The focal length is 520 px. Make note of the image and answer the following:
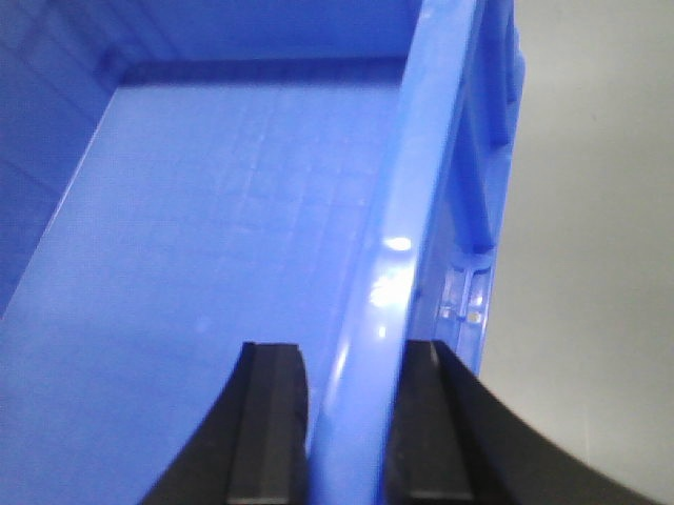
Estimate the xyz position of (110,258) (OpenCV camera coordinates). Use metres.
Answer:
(-0.150, 0.015, 0.349)

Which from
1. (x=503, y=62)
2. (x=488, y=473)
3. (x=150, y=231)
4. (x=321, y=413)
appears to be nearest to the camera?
(x=488, y=473)

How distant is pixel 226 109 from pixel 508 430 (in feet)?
1.14

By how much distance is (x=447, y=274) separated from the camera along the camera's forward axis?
303mm

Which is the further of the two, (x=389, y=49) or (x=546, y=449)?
(x=389, y=49)

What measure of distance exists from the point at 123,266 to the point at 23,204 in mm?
92

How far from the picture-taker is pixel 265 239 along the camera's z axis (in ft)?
1.05

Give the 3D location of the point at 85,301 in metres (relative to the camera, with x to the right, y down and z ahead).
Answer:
(-0.161, 0.042, 0.338)

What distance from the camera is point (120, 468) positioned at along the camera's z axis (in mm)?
294

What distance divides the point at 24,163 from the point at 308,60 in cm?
20.7

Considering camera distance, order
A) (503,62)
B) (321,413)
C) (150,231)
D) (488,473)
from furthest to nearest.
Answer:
(150,231), (503,62), (321,413), (488,473)

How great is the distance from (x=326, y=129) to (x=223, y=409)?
0.28 m

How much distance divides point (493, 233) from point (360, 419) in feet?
0.83

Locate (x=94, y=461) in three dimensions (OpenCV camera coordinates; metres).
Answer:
(-0.138, 0.129, 0.300)

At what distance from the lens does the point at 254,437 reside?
0.08 meters

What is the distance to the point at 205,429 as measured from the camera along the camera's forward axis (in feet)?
0.28

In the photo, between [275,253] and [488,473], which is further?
[275,253]

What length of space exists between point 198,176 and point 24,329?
15.2 centimetres

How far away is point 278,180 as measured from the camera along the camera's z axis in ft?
1.11

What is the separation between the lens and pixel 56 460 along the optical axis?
1.011 ft

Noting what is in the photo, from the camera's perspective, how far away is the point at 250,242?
0.32 m

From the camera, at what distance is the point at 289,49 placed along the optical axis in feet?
1.16
